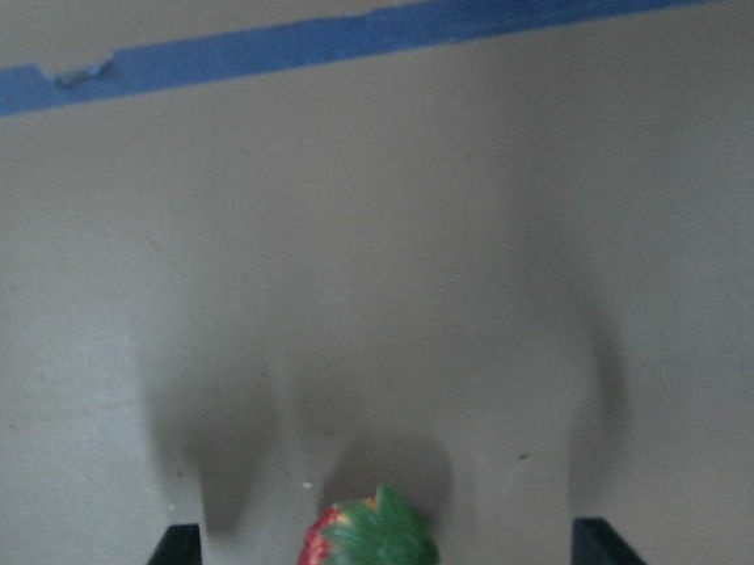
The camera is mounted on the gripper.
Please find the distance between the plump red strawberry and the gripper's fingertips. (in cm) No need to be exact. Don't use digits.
three centimetres
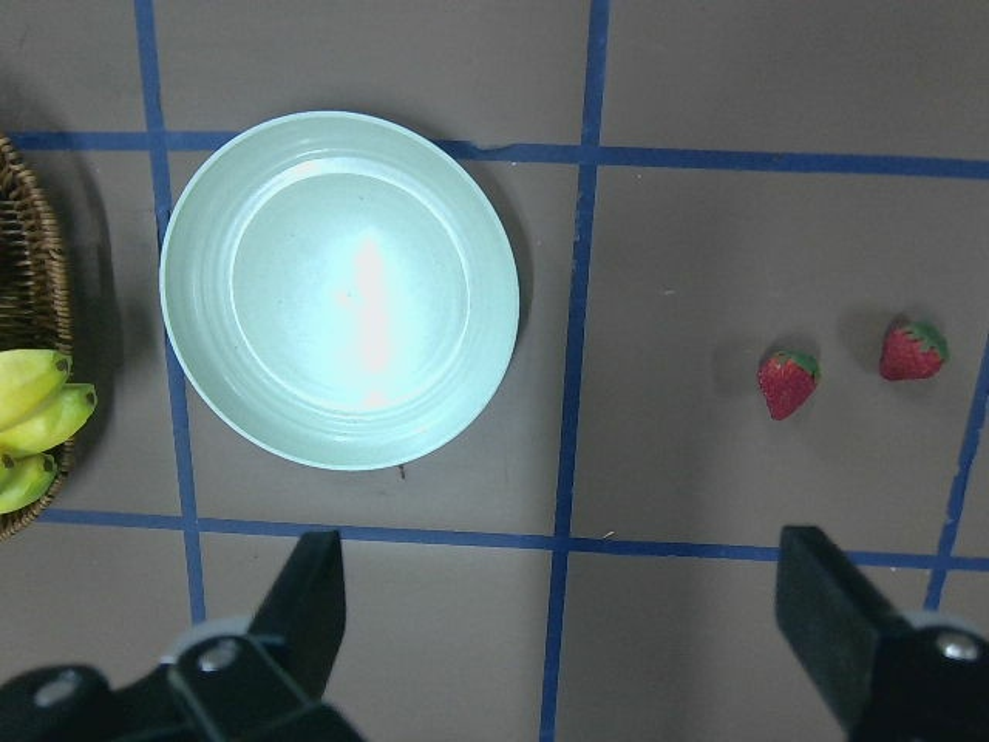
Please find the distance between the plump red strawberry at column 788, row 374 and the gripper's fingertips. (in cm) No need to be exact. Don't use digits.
twenty-eight centimetres
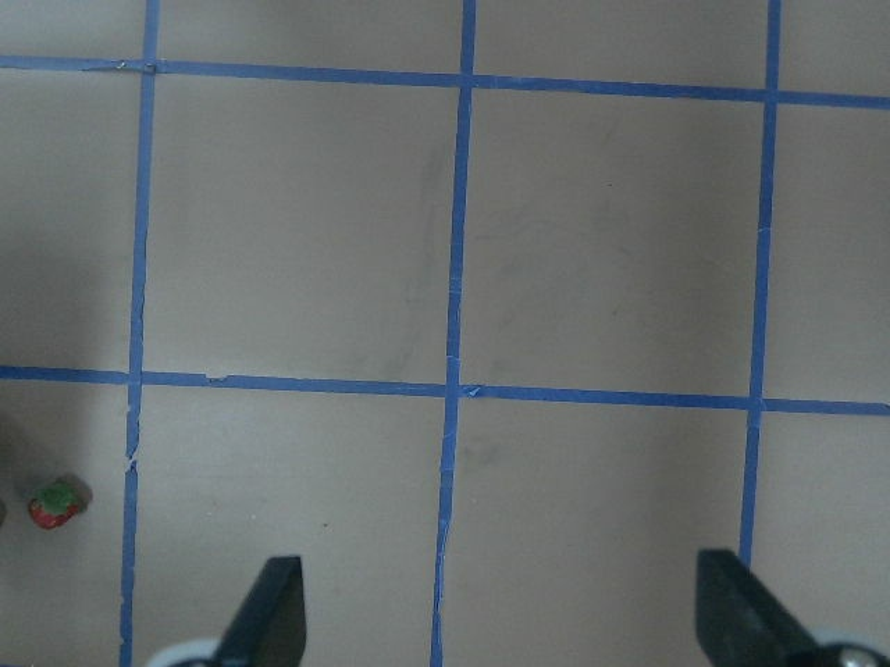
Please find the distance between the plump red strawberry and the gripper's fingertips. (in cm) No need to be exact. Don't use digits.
forty-four centimetres
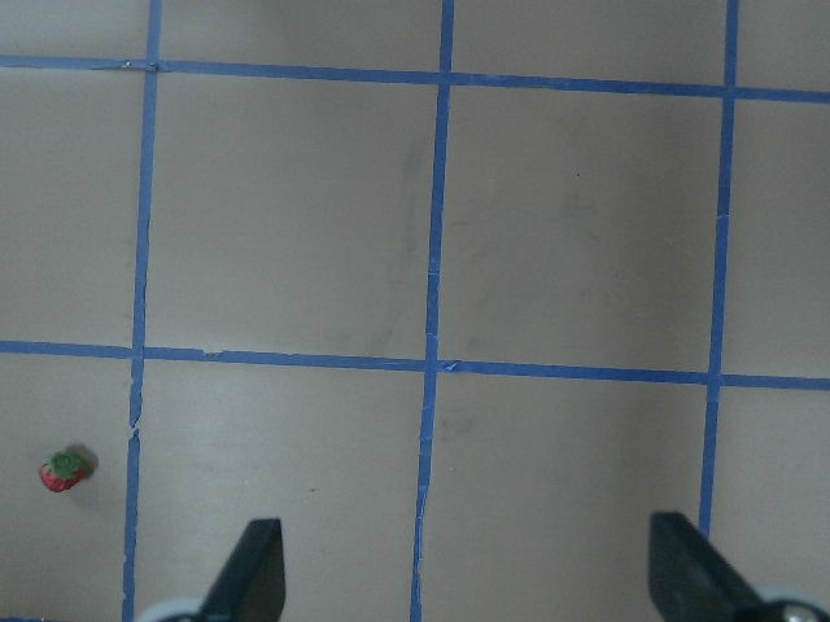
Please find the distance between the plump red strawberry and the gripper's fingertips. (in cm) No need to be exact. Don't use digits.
forty-four centimetres
